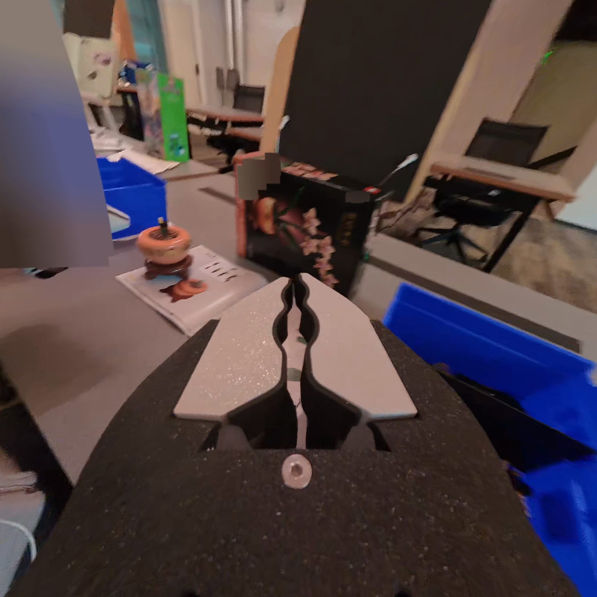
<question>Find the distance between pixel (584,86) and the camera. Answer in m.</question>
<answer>The distance from the camera to pixel (584,86) is 3.719m.</answer>
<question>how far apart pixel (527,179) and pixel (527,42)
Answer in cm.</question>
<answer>distance from pixel (527,179) to pixel (527,42) is roughly 406.6cm</answer>
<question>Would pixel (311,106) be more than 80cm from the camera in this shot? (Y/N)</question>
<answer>N</answer>
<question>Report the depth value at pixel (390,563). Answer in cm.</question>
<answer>Pixel (390,563) sits 3.9cm from the camera.</answer>
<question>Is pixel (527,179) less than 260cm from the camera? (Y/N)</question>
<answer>Y</answer>
